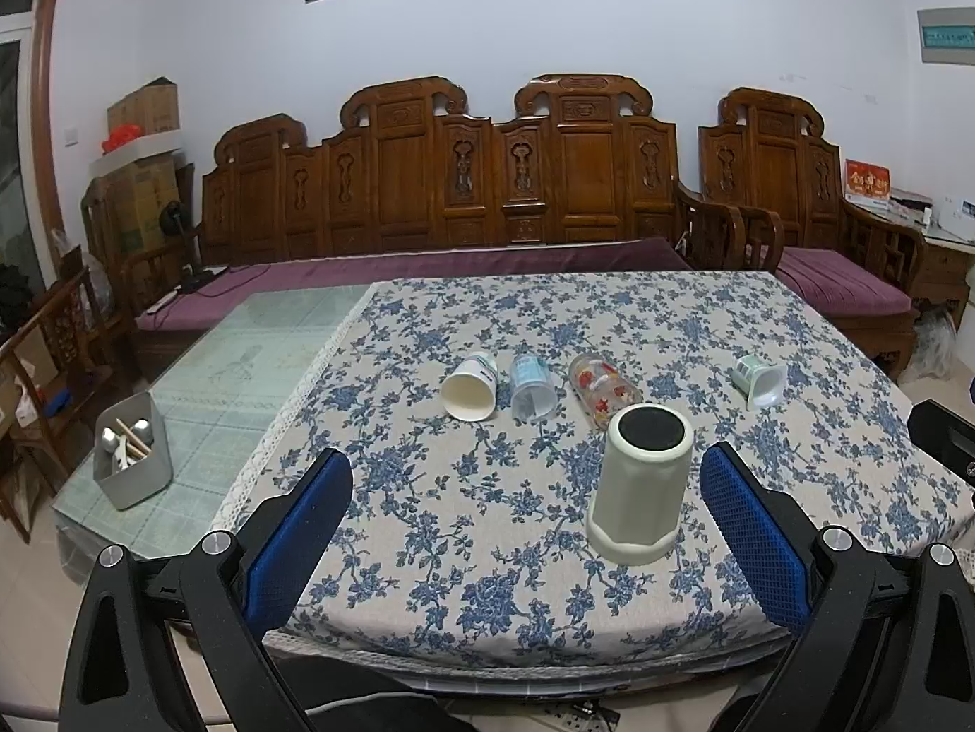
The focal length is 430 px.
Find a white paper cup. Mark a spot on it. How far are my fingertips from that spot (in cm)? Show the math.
Where the fingertips would meet: pixel (527, 440), depth ≈ 13.1 cm
White paper cup: pixel (471, 387), depth ≈ 53.0 cm
Ahead = object depth - fingertip depth = 53.0 - 13.1 = 39.9 cm
Right of the fingertips ≈ -7.0 cm
Down from the fingertips ≈ 3.9 cm
Distance = sqrt(ahead^2 + right^2 + down^2) = sqrt(39.9^2 + (-7.0)^2 + 3.9^2) = 40.7 cm
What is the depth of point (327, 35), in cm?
136.5
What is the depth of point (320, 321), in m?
0.833
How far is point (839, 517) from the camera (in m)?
0.348
